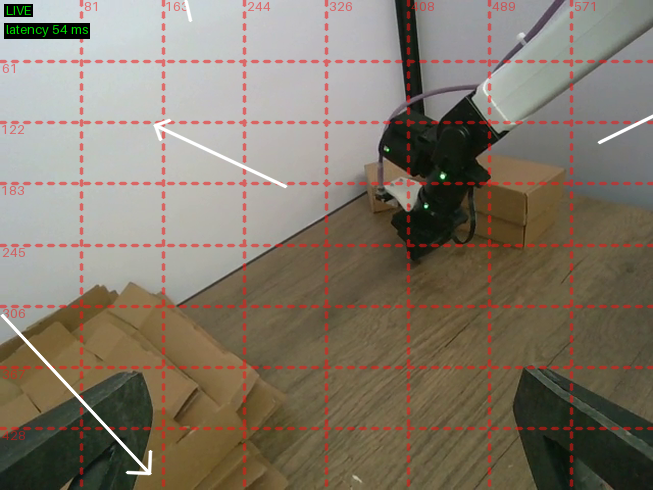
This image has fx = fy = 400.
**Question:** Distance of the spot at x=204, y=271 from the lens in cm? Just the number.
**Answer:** 73.9

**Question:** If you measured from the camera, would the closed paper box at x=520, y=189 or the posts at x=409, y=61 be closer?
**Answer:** closed paper box

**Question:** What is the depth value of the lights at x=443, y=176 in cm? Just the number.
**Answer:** 48.9

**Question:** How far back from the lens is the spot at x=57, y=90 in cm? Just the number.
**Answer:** 52.6

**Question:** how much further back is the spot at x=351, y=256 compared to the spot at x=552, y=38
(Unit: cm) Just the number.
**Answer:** 36.4

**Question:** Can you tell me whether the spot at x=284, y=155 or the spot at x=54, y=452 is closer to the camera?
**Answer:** spot at x=54, y=452

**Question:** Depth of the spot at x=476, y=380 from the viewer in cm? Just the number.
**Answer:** 44.6

